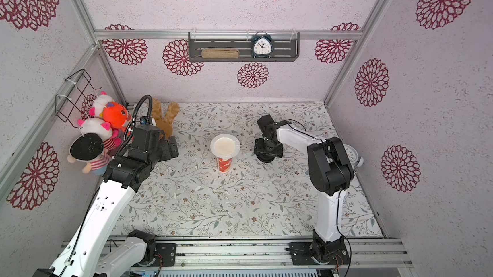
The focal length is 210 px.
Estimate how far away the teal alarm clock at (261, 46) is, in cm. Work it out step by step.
Edge pixels: (261, 35), (261, 57)
True span ≈ 9.2 cm
Span in pixels = 57 - 35 = 22 px
Depth = focal length × true span / span in pixels = 210 × 9.2 / 22 = 87.8 cm
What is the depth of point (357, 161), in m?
0.94
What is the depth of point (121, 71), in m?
1.11
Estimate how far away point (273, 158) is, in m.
1.01
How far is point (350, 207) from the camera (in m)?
0.86
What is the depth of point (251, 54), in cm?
95.1
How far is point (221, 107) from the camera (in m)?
1.23
